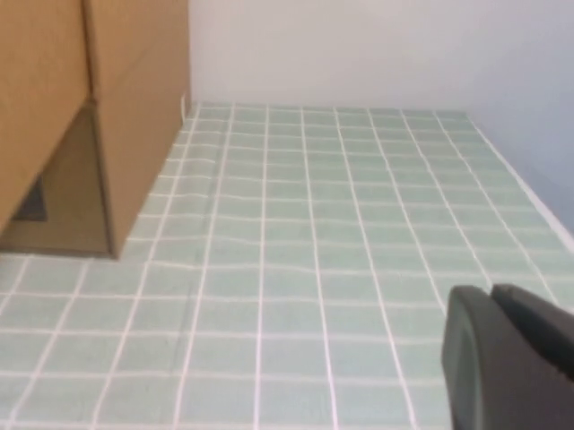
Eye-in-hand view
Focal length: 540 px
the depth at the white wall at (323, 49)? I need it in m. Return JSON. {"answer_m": 0.703}
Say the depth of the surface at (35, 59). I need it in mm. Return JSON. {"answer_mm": 298}
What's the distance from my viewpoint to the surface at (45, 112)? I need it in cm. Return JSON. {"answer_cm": 31.3}
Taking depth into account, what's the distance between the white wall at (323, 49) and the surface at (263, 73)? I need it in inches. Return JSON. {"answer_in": 3.3}
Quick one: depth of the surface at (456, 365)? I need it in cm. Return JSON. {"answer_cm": 11.0}
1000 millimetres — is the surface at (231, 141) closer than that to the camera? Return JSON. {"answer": true}
